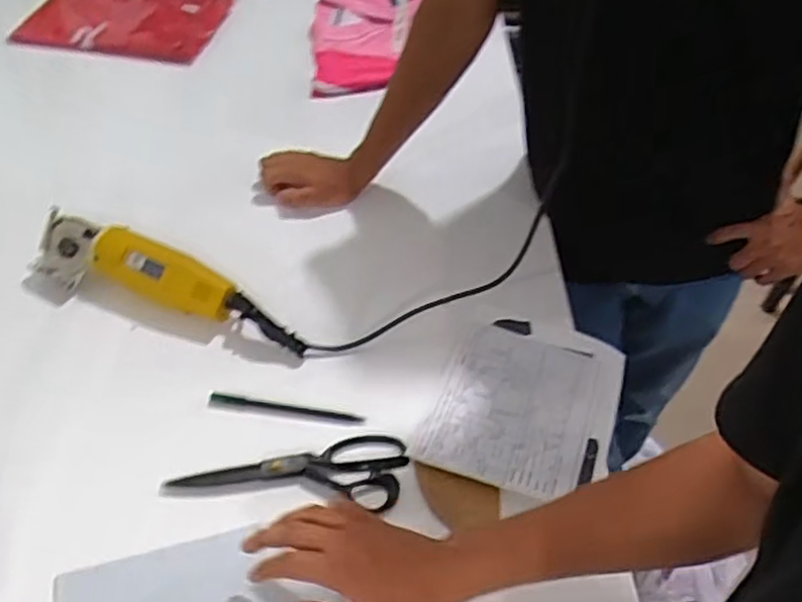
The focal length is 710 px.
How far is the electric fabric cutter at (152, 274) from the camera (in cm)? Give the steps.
Edge pixels: (31, 263), (306, 346)
Physical size across the line of sight ≈ 32.5 cm
Size in pixels = √((306 - 31)² + (346 - 263)²) = 287 px
Depth = focal length · physical size / size in pixels = 710 · 32.5 / 287 = 80.4 cm
